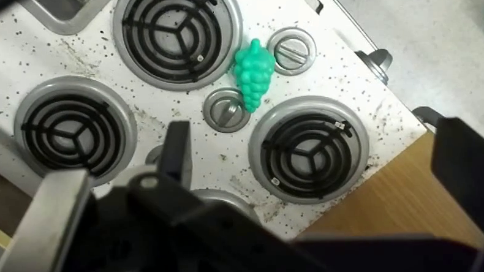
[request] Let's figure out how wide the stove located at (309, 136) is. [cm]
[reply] about 13.2 cm
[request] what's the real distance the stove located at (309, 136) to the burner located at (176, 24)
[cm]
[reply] about 18.6 cm
